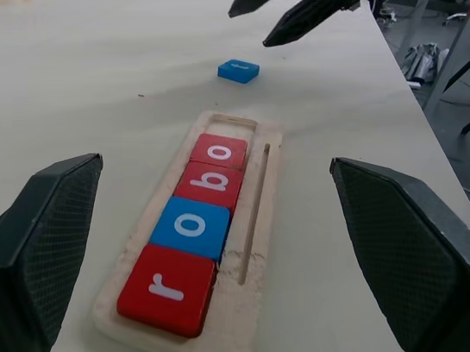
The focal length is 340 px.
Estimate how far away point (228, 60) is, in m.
0.333
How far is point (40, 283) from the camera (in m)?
0.063
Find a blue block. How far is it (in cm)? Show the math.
Position in the image: (192, 227)
Edges: (160, 217), (225, 235)
Span in pixels = √((225 - 160)² + (235 - 217)²) = 67 px
Real span ≈ 2.9 cm
Distance from the camera = focal length · real span / span in pixels = 340 · 2.9 / 67 = 14.7 cm
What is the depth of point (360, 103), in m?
0.276
